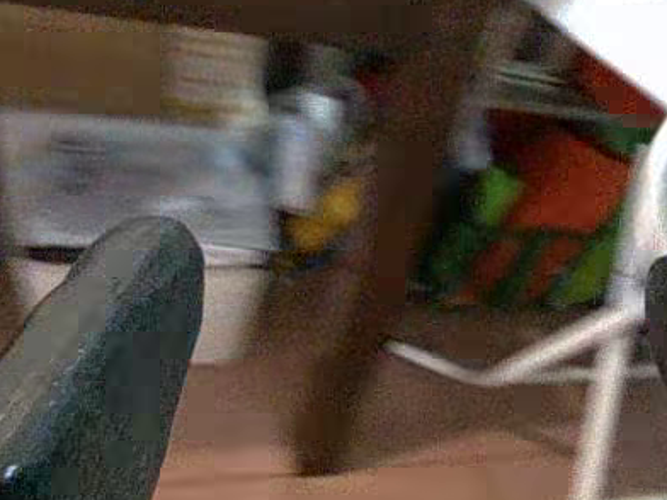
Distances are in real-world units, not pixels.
Q: For the log: distance between pixel (109, 494) and pixel (26, 245)? Roughly is fine. Reply in plain English.
A: Between pixel (109, 494) and pixel (26, 245), the distance is 83 cm.
Q: Give me the depth of pixel (182, 107). Roughly is fine. Reply in plain English.
A: The z-distance from the camera to pixel (182, 107) is 104 cm.
Q: Estimate the true distance between pixel (370, 381) and pixel (53, 380). Roughly is fine. Reply in plain English.
A: The Euclidean distance from pixel (370, 381) to pixel (53, 380) measures 79 cm.
Q: Looking at this photo, is pixel (26, 245) farther from the camera than pixel (53, 380)?
A: yes
Q: Say how far pixel (247, 114) is from pixel (194, 216). Roughly is fine. Reply in plain English.
A: The vector from pixel (247, 114) to pixel (194, 216) has a length of 24 cm.
Q: Compute the depth of pixel (370, 381) in camera coordinates. Roughly is fine. Reply in plain English.
A: The z-distance from the camera to pixel (370, 381) is 83 cm.
Q: Along the viewing direction, how far away is pixel (194, 216)? Roughly is fine. Reply in plain English.
A: The camera is separated from pixel (194, 216) by 90 cm.
Q: quick q: pixel (109, 494) under 9 cm from the cam?
A: yes
